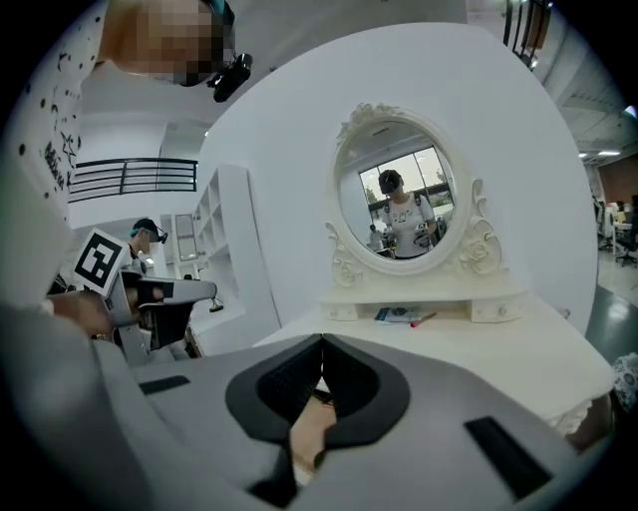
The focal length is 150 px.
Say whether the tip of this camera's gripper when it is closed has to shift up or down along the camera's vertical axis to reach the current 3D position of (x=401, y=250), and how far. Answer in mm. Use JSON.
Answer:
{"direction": "up", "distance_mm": 86}

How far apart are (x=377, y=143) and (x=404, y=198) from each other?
257mm

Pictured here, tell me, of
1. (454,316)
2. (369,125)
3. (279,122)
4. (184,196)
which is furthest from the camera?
(184,196)

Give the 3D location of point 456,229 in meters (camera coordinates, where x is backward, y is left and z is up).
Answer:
(-0.391, -0.444, 0.097)

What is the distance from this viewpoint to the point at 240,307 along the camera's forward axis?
1.12m

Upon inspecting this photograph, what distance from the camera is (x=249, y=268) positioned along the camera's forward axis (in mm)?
1057

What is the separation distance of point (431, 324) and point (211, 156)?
116.08 inches

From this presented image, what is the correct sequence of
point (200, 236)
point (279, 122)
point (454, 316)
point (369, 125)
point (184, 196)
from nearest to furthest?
point (454, 316) → point (369, 125) → point (279, 122) → point (200, 236) → point (184, 196)

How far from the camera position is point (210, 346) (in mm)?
746

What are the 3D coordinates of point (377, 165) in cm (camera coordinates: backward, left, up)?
(-53.9, -23.3, 38.3)

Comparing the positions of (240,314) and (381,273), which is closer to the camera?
(381,273)

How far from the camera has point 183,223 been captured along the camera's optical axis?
141.8 cm

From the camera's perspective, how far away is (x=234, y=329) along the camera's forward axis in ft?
2.95

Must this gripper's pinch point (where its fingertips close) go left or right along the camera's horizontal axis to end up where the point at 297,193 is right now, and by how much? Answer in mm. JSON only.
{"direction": "left", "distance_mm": 122}

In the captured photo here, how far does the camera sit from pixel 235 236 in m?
1.00

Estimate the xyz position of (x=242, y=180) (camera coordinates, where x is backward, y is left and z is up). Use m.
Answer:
(-1.079, 0.638, 0.645)

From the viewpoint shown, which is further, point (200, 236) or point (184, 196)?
point (184, 196)

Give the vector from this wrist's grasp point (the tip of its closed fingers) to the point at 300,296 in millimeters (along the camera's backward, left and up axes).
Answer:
(-844, 121, -194)

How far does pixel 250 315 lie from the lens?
1009mm

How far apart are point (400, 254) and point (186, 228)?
2.14m

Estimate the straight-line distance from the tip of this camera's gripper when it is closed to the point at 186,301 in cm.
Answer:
18.4

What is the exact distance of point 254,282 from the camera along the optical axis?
1070 millimetres

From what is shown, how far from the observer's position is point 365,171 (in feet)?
1.87

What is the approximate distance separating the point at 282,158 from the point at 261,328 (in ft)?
3.98

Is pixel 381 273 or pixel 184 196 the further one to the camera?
pixel 184 196

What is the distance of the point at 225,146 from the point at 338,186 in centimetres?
173.2

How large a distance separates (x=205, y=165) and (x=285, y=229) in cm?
243.6
